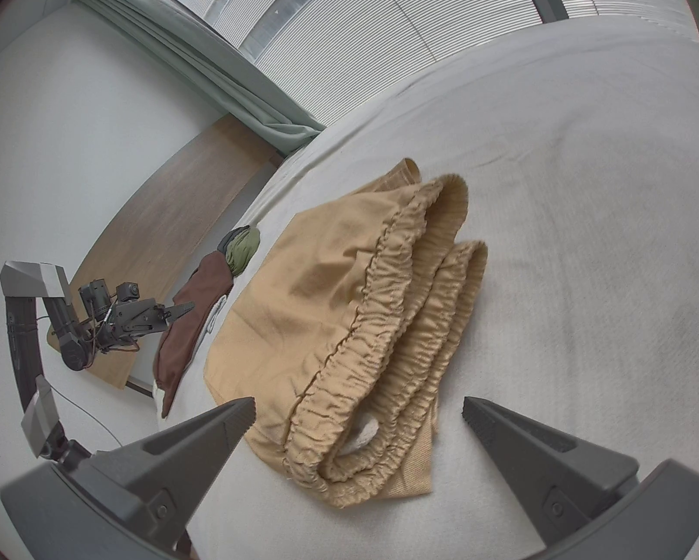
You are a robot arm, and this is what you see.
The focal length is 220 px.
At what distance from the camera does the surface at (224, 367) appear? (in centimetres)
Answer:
15.9 cm
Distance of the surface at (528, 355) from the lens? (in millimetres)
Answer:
74 mm
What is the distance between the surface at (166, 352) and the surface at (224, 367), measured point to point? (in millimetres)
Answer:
455 mm
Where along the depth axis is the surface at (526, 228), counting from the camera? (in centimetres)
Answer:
10.3 cm
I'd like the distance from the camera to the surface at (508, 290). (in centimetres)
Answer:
9.5 cm
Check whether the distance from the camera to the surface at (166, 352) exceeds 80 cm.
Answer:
no
